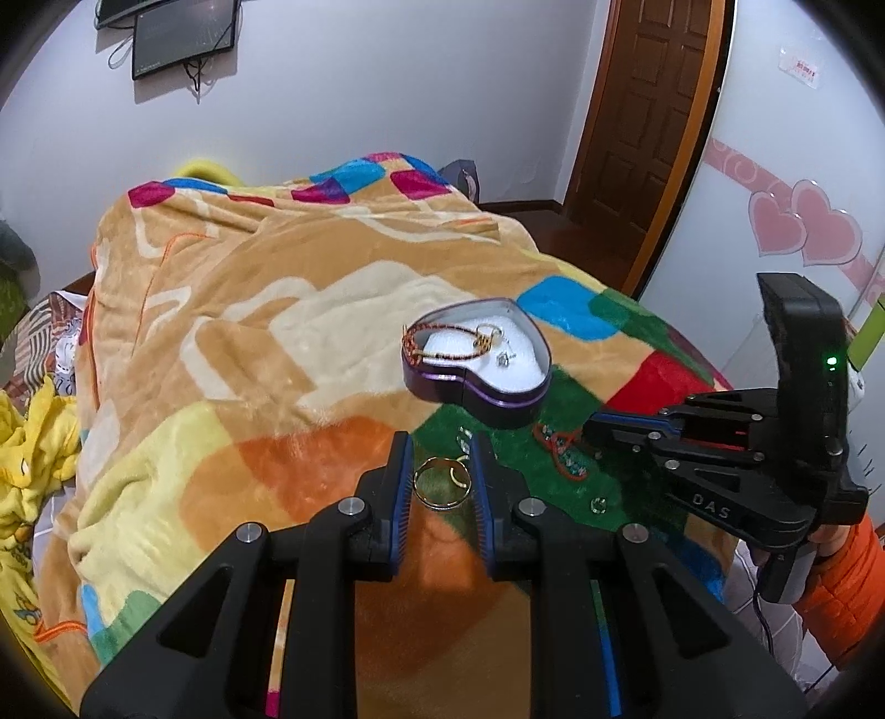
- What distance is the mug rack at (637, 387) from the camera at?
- I don't see any mug rack in this image.
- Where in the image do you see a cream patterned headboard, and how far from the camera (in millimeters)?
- The camera can't see the cream patterned headboard from here.
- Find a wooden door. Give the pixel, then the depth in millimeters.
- (653, 111), 1183 mm
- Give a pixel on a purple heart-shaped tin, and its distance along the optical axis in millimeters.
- (426, 379), 217 mm
